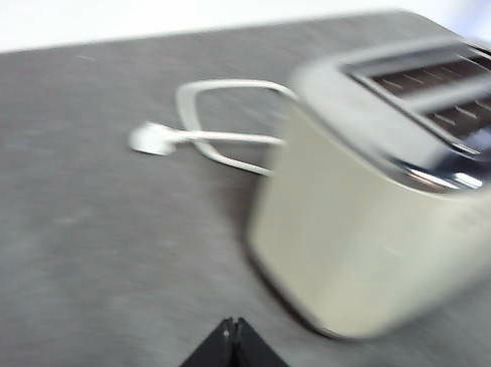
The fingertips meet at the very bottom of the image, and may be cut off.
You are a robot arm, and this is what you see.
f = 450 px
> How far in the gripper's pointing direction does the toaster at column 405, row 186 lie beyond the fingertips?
In the gripper's forward direction, the gap from the tips to the toaster at column 405, row 186 measures 14 centimeters.
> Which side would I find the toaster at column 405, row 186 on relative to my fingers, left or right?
With the gripper as reference, the toaster at column 405, row 186 sits to the right.
